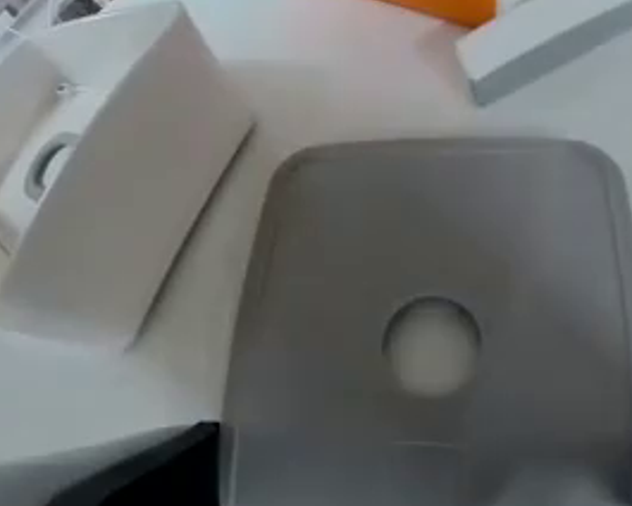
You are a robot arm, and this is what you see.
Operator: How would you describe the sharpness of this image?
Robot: Soft and somewhat blurry.
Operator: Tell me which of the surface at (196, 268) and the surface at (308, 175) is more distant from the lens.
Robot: The surface at (196, 268) is more distant.
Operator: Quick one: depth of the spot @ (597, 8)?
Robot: Approximately 10.4 centimetres.
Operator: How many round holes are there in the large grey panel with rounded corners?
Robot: There is one round hole in the panel.
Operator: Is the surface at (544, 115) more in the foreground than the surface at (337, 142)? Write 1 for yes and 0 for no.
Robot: 1
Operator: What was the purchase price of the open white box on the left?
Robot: The price of the box cannot be determined from the photo.
